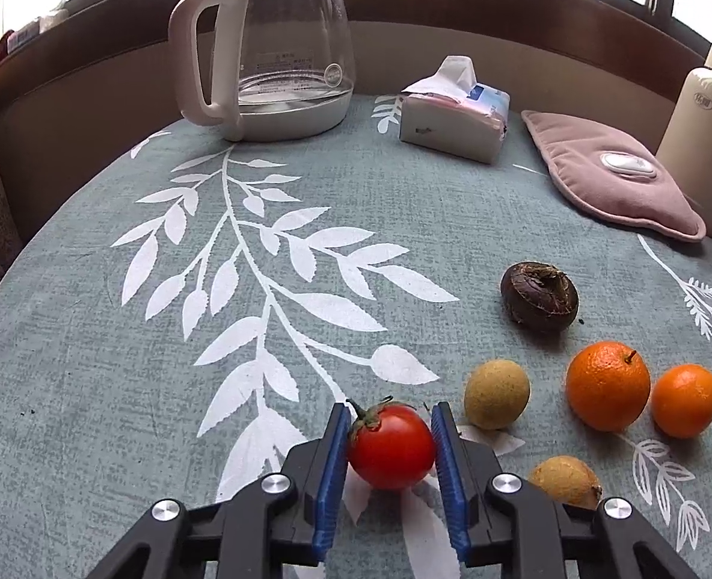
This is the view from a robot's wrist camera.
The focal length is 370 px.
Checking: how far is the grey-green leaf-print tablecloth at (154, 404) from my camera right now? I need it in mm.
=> The range from the camera to the grey-green leaf-print tablecloth at (154, 404) is 134 mm.
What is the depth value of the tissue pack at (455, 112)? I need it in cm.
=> Relative to the camera, the tissue pack at (455, 112) sits at a depth of 28.9 cm.
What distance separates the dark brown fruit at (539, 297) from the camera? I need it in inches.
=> The distance between the lens and the dark brown fruit at (539, 297) is 6.3 in.
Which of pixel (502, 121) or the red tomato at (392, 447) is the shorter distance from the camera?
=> When pixel (502, 121) and the red tomato at (392, 447) are compared by distance to the camera, the closer is the red tomato at (392, 447).
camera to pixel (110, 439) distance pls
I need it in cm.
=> The range from the camera to pixel (110, 439) is 11.9 cm.
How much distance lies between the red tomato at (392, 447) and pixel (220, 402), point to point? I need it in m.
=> As the crow flies, the red tomato at (392, 447) to pixel (220, 402) is 0.074 m.
